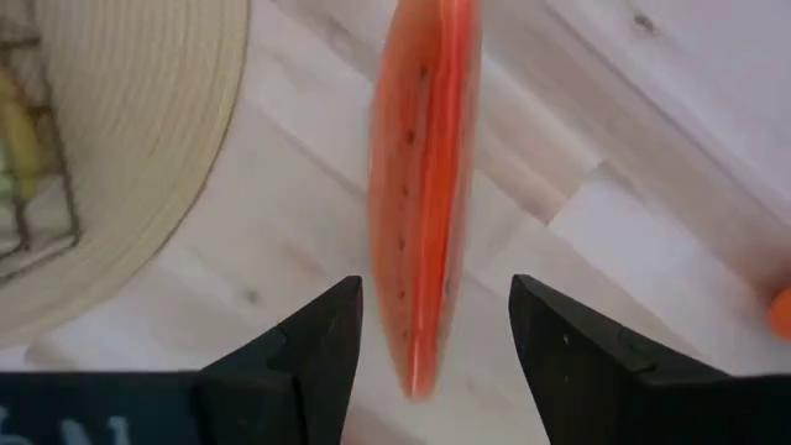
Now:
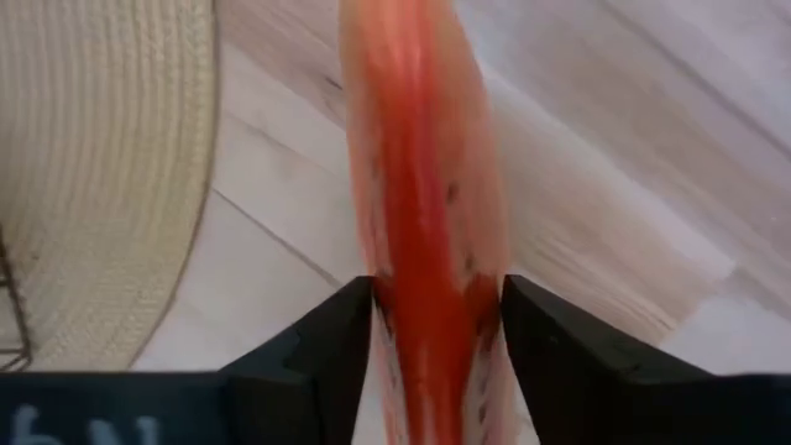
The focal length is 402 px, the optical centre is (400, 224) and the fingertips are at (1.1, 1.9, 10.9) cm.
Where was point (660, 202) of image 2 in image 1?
[552, 112]
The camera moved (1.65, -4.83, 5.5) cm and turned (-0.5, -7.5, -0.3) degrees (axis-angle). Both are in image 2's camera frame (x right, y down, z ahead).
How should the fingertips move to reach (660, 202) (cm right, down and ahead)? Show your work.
Match in image 1: (552, 112)
Lens distortion: small
With the camera's turn undone = (552, 112) rotated by (0.5, 7.5, 0.3) degrees = (617, 102)
Parallax in y = 102 - 202 = -100 px
Pixels from centre = 102 - 224 = -122 px
Depth = (focal length · move down - pixels from centre · move ahead) / parallax = (402 · (-4.83) - (-122) · 5.5) / (-100) = (-1941.66 - (-671)) / (-100) = -1270.66 / (-100) = 12.7 cm
Right of the camera = (x - centre x) · depth / focal length = (660 - 400) · 12.7 / 402 = 8.2 cm
Down from the camera = (y - centre y) · depth / focal length = (202 - 224) · 12.7 / 402 = -0.7 cm
Offset = (right, down, depth) - fingertips = (8.2, -0.7, 12.7) - (1.1, 1.9, 10.9) = (7.1, -2.6, 1.8) cm
Between the fingers? no
